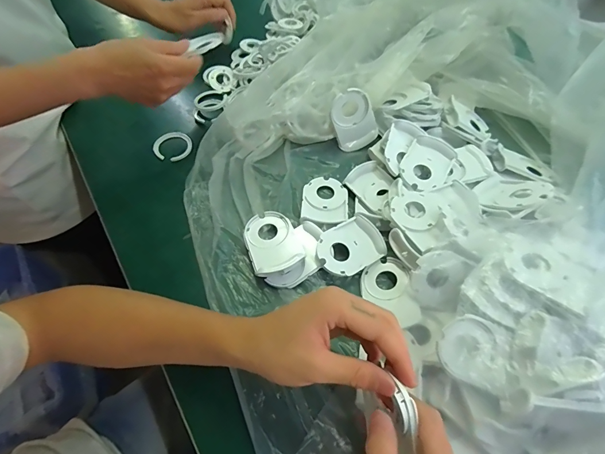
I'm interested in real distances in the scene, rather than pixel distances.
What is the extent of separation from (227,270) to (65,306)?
15.4 centimetres

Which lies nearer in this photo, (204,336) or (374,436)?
(374,436)

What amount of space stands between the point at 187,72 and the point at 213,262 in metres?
0.246

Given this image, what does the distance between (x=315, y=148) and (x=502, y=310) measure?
12.17 inches

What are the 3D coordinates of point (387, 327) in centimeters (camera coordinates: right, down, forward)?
(6.1, 7.2, 24.2)

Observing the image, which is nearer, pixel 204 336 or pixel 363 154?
pixel 204 336

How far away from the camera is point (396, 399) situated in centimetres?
23.2

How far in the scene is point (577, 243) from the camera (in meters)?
0.298

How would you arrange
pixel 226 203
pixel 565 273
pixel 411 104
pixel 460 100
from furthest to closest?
pixel 460 100, pixel 411 104, pixel 226 203, pixel 565 273

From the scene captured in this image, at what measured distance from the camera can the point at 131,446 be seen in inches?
16.56

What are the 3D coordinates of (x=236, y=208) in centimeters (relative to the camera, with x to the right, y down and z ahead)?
(-8.3, -2.3, 42.5)

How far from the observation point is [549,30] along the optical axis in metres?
0.470

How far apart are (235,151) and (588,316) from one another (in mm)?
402

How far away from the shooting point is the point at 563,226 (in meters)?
0.309

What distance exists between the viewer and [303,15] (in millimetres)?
634

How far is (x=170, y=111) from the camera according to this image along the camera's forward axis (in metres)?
0.538

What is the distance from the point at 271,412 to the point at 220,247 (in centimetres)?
18.1

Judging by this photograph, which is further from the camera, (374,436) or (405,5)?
(405,5)

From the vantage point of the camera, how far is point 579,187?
330 mm

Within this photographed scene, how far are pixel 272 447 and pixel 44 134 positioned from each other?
0.492 metres

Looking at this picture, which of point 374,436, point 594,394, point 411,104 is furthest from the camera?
point 411,104

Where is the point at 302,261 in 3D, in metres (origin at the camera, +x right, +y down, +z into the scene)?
(0.000, 0.039, 0.382)

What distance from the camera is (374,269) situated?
1.274ft
